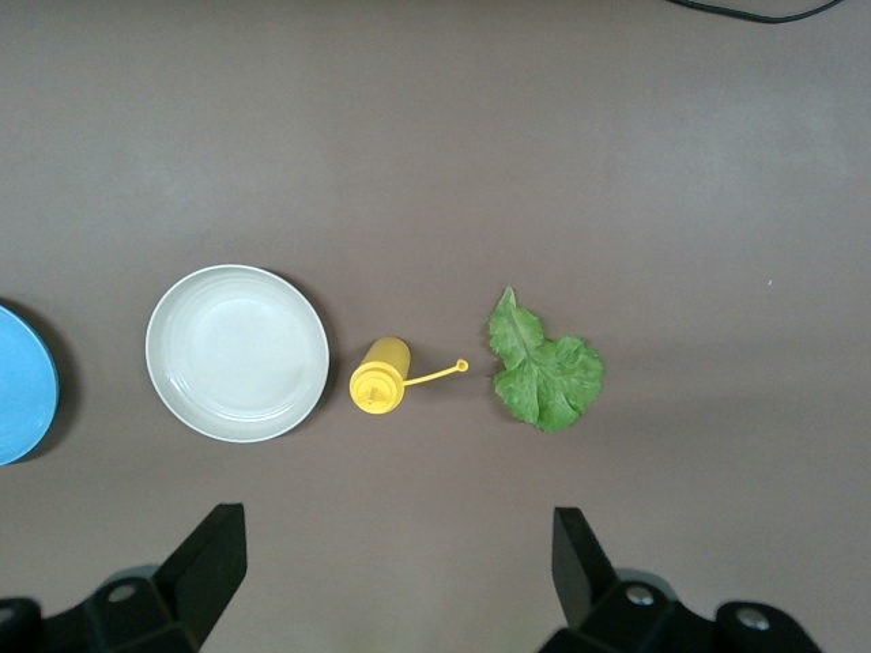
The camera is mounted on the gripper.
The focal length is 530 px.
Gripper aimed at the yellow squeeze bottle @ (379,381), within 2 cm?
No
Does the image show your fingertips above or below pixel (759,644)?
Above
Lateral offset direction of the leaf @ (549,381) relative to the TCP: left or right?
Right
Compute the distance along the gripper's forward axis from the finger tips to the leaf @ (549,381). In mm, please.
421 mm
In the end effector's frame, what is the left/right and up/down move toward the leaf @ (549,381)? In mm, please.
138 mm right, 48 mm down
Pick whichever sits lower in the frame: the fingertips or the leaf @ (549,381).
The fingertips
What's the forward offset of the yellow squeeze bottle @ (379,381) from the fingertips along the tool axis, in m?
0.285 m
